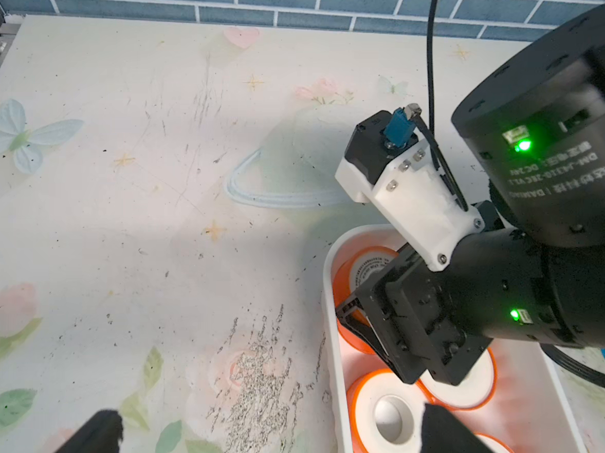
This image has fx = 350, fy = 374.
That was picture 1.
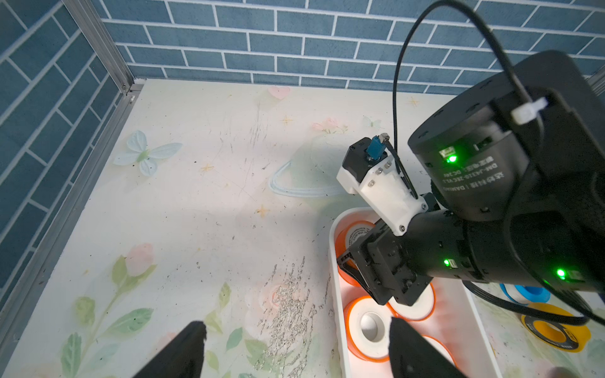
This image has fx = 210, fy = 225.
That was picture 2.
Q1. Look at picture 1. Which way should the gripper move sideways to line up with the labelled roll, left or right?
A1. right

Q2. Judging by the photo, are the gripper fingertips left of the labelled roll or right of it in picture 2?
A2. left

